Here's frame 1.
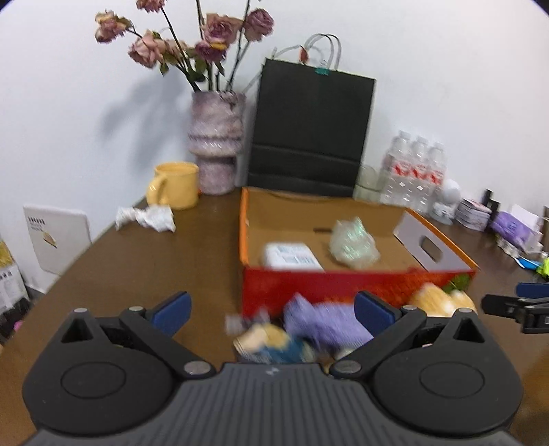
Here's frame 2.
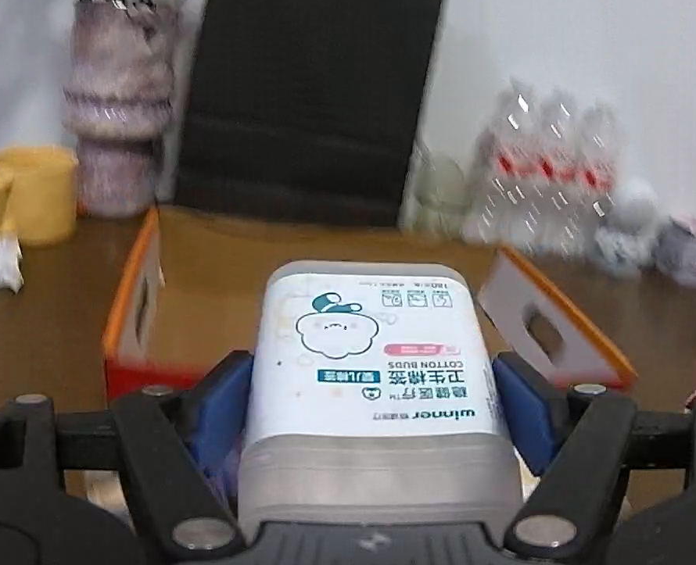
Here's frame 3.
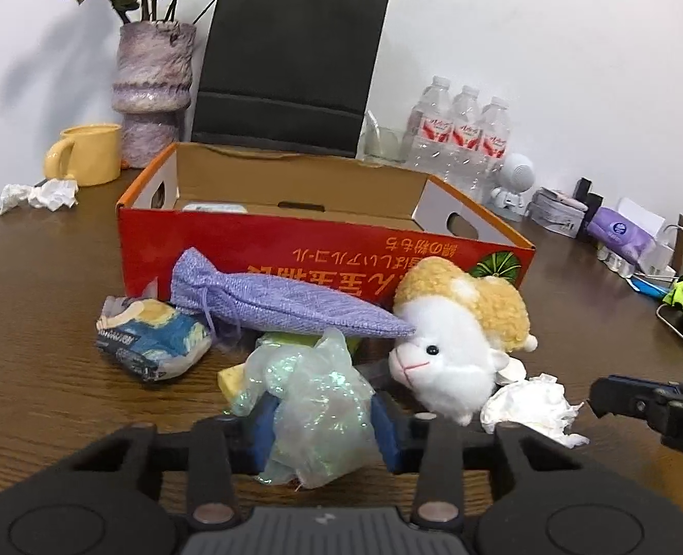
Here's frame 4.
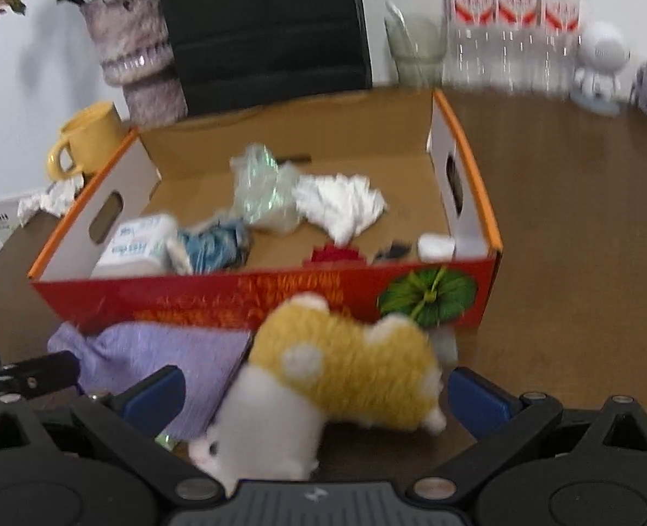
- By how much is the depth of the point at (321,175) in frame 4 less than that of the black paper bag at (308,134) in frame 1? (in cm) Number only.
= 12.6
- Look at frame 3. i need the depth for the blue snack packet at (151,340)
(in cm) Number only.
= 18.0
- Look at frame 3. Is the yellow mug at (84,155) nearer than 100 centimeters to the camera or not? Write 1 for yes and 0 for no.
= 1
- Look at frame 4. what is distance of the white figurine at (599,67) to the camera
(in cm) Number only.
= 42.5
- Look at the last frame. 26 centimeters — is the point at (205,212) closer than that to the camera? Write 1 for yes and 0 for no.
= 0
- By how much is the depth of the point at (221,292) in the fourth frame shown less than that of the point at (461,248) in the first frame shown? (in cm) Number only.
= 28.0
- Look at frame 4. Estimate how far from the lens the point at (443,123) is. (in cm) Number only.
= 33.3
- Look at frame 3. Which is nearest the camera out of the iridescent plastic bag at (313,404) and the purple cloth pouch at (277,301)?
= iridescent plastic bag
